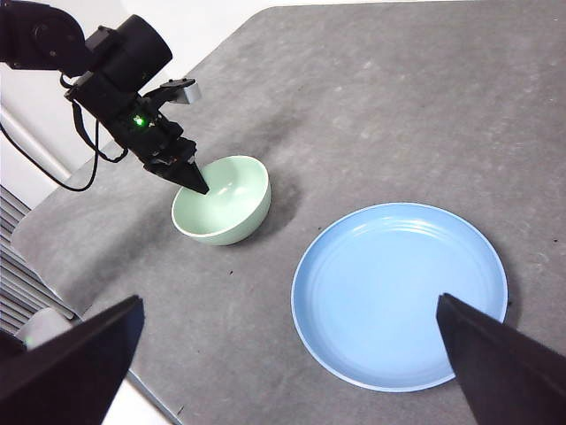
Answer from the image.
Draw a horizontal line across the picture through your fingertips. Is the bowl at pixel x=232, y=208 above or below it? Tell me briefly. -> In the picture, the bowl at pixel x=232, y=208 is above the fingertips.
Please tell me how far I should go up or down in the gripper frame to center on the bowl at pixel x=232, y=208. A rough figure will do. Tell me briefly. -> It's 127 mm down.
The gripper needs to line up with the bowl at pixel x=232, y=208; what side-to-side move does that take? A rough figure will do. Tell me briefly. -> Roughly 82 mm left.
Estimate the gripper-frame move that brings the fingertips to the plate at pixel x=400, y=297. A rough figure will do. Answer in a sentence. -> It's 108 mm right, 149 mm down and 233 mm forward in the gripper's frame.
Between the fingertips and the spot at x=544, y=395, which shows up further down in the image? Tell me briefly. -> In the image, the spot at x=544, y=395 appears further down.
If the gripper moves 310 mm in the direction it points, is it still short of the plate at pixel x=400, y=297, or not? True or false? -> false
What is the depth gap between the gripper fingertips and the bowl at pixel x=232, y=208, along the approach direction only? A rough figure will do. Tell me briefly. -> Still 421 mm.
